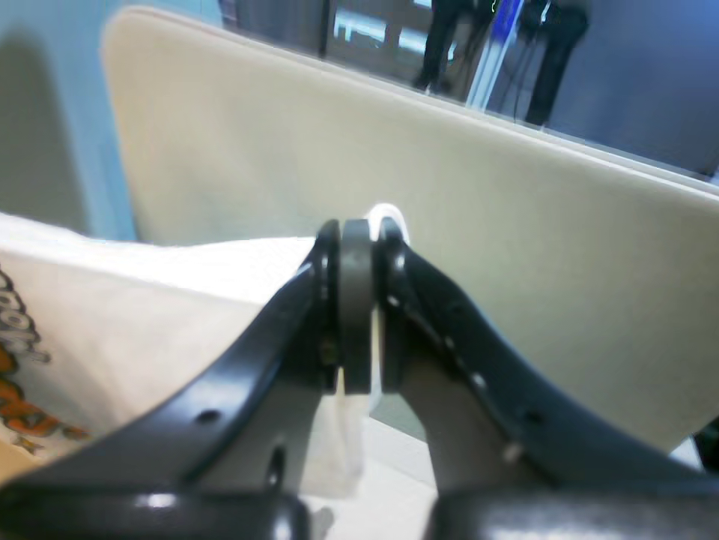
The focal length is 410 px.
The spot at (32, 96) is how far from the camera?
Around 19.7 in
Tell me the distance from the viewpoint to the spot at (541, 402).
Around 2.3 in
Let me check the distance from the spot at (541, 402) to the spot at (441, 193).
Around 13.7 in
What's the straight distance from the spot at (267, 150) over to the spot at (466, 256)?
Around 9.4 in
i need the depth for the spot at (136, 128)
Around 20.0 in
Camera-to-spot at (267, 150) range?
Around 17.7 in
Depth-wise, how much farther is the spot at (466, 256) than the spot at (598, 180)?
Around 3.3 in
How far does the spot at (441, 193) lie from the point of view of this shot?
Around 15.4 in
